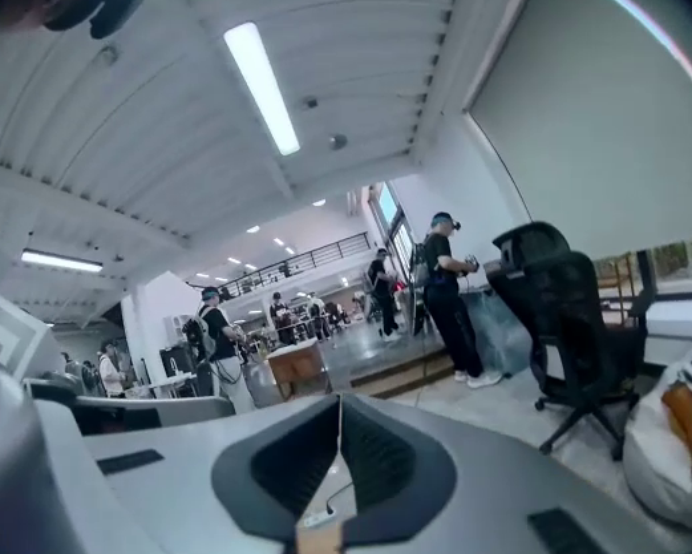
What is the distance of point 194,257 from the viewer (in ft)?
9.368

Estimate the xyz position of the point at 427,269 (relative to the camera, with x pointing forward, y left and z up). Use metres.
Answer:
(1.769, -0.739, 0.081)

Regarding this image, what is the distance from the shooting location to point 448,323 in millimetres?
1693

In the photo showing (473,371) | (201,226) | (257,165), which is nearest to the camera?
(473,371)

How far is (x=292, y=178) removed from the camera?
2.644 metres

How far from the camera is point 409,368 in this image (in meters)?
2.128

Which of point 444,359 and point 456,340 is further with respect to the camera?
point 444,359

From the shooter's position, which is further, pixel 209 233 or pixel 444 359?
pixel 209 233

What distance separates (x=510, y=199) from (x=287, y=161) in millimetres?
2471

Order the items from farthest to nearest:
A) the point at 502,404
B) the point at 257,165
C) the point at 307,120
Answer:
1. the point at 257,165
2. the point at 307,120
3. the point at 502,404

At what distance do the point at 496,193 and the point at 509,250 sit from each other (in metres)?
1.531

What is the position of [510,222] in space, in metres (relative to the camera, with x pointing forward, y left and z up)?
(1.620, -1.578, 0.558)

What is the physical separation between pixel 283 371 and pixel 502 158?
10.876ft

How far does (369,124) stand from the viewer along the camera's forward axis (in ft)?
6.963

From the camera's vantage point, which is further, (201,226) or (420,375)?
(201,226)

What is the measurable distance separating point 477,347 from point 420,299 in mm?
752

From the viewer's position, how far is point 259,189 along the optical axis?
2.620 m

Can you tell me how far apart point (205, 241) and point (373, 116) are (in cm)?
299.2

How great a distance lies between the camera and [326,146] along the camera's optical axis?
228.4cm

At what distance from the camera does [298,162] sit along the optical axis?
2390 millimetres

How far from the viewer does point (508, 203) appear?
159.0cm

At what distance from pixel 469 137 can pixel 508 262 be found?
1.858 m

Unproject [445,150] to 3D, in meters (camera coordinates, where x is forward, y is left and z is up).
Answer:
(2.134, -1.205, 1.553)
